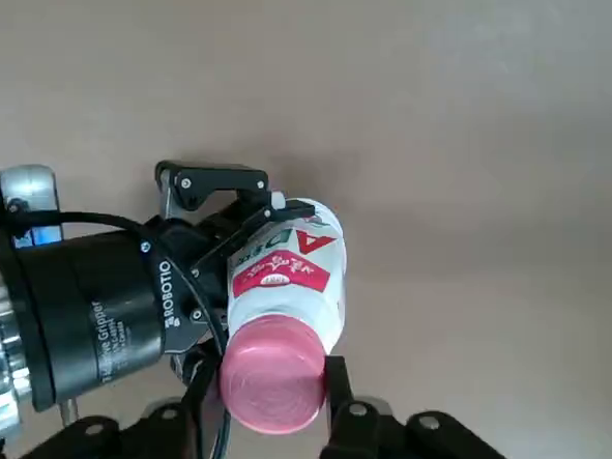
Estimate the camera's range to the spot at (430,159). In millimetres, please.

around 314 mm

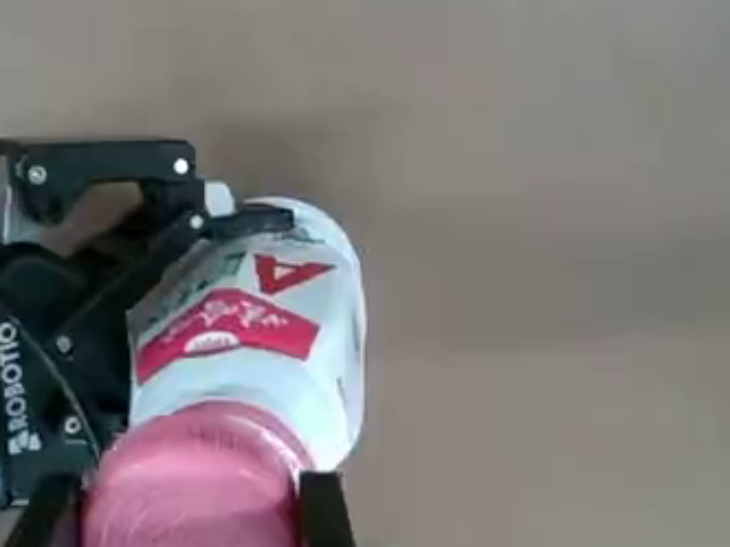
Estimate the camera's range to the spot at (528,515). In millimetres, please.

around 387 mm

